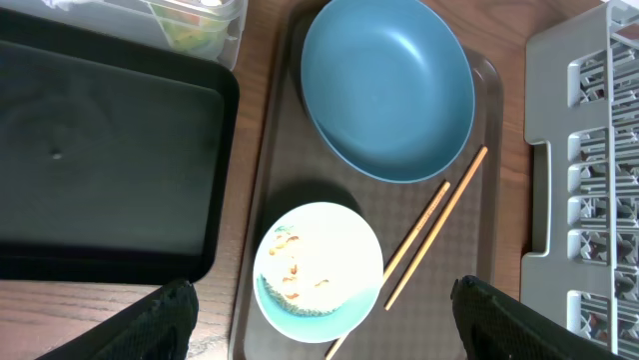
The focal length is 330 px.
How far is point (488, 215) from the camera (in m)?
0.42
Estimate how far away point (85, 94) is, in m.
0.27
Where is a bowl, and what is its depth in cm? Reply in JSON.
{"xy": [389, 90], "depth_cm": 37.5}
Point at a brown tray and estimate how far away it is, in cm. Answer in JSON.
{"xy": [305, 175], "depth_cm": 33.4}
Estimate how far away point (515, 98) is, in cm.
45.7
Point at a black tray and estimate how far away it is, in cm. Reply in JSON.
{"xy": [118, 108], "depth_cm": 28.0}
